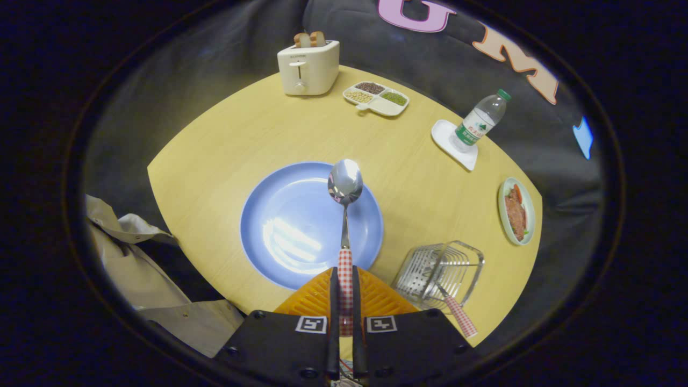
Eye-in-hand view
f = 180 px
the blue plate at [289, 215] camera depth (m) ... 0.27
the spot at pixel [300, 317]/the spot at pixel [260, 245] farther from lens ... spot at pixel [260, 245]
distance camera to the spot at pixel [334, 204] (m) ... 0.28
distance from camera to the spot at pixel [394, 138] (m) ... 0.35
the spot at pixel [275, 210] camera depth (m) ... 0.26
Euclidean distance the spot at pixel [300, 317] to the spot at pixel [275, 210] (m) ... 0.23
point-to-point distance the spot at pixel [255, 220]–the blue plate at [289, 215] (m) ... 0.06
